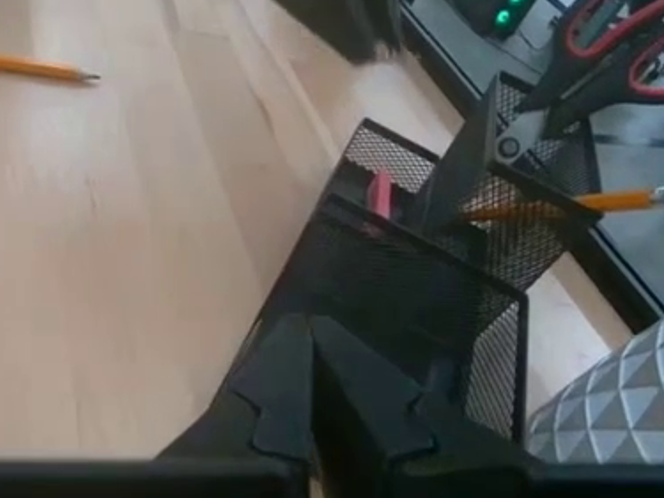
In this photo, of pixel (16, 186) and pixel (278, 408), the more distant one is pixel (16, 186).
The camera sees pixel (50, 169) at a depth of twenty-eight centimetres.
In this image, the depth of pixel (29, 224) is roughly twenty-five centimetres.
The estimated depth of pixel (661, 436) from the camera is twenty centimetres.
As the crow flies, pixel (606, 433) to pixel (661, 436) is two centimetres.
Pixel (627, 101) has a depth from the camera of thirty-one centimetres.
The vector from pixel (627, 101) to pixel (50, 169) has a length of twenty-nine centimetres.
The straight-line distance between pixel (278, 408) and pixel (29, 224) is twenty-three centimetres.
